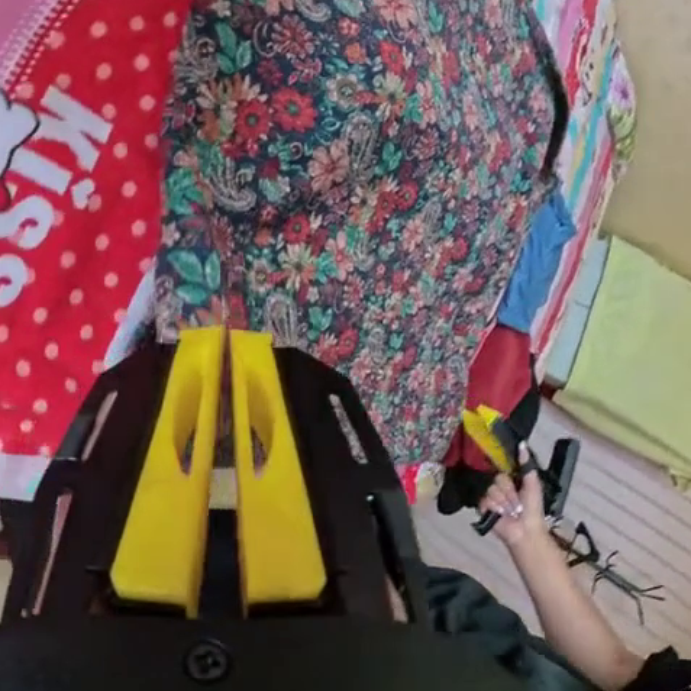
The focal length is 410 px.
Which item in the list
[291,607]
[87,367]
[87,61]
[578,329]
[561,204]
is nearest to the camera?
[291,607]

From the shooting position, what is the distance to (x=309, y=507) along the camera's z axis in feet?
0.248

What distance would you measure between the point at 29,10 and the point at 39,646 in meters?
0.199

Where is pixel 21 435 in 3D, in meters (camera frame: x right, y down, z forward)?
(-0.151, 0.045, 0.150)

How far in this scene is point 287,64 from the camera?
17.3 cm

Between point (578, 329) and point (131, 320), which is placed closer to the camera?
point (131, 320)

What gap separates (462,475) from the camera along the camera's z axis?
870mm

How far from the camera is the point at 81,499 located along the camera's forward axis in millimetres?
62

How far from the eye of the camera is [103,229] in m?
0.155

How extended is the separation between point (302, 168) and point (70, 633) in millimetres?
213

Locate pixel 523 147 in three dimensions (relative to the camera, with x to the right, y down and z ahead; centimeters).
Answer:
(19.7, -20.1, 39.5)

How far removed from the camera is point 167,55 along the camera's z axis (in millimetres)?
148

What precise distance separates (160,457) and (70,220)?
0.411ft

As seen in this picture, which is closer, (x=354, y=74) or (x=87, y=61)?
(x=87, y=61)

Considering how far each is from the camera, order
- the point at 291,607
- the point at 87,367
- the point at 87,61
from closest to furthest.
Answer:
the point at 291,607, the point at 87,61, the point at 87,367

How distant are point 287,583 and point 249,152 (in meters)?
0.184

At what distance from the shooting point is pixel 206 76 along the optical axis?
0.155 meters

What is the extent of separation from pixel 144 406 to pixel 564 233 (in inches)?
32.86

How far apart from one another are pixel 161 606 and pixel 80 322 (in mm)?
149

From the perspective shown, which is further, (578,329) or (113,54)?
(578,329)

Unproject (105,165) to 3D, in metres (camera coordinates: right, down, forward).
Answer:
(-0.099, -0.080, 0.146)

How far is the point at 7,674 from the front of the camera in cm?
3.1

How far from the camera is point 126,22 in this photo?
0.412 feet
